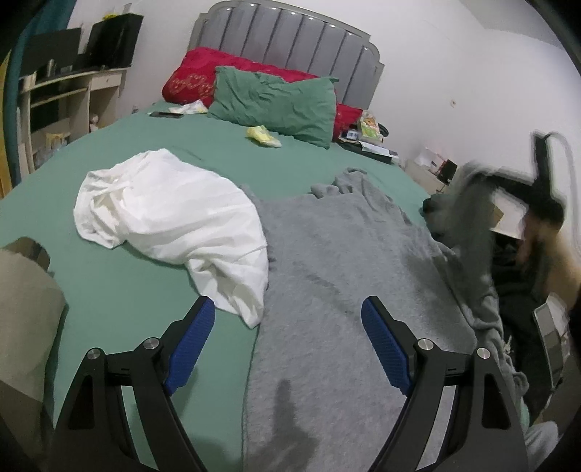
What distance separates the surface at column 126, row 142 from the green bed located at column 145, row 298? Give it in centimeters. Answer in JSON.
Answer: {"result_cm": 54.4}
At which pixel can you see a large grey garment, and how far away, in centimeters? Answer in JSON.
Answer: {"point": [338, 276], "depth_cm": 29.7}
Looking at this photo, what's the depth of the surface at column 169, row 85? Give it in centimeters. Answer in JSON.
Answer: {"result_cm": 88.4}
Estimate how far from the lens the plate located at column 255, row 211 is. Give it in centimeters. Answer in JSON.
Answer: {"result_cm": null}
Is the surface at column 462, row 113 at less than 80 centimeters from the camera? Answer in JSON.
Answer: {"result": false}
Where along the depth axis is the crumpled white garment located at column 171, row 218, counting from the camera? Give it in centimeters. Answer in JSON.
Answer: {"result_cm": 26.7}
